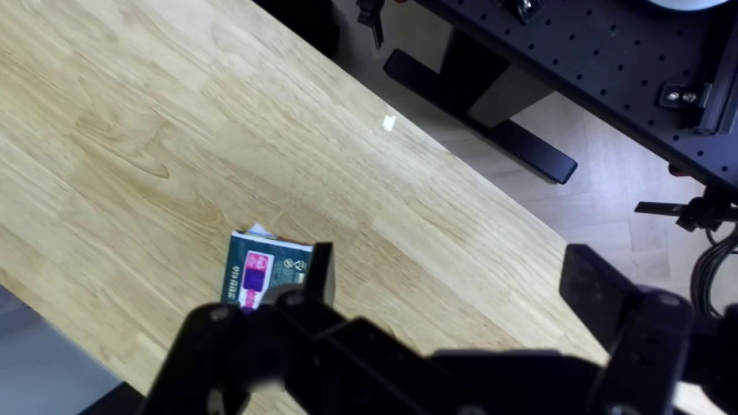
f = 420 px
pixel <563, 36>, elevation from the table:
7 centimetres
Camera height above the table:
55 centimetres
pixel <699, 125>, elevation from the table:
9 centimetres
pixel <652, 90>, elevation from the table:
7 centimetres
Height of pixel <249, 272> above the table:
3 centimetres
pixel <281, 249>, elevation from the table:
3 centimetres
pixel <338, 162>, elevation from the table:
0 centimetres
